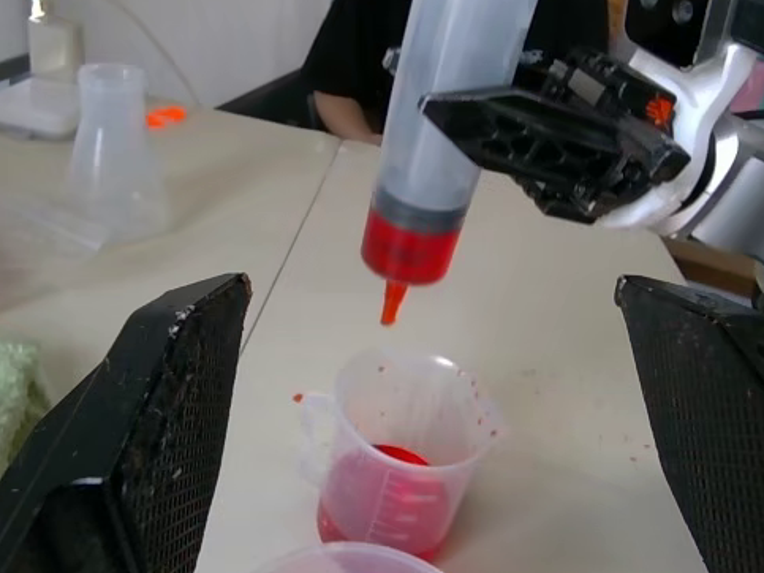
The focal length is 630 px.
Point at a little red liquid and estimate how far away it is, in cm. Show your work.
Position in the image: (416, 507)
Opposite edges: (324, 495), (448, 517)
Size in pixels = sqrt((448 - 324)**2 + (517 - 495)**2) = 126 px
Actual size ~ 5.9 cm
Distance = focal length * actual size / size in pixels = 630 * 5.9 / 126 = 29.5 cm
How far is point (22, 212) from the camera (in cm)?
44.1
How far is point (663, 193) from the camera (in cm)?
24.6
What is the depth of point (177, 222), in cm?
54.5
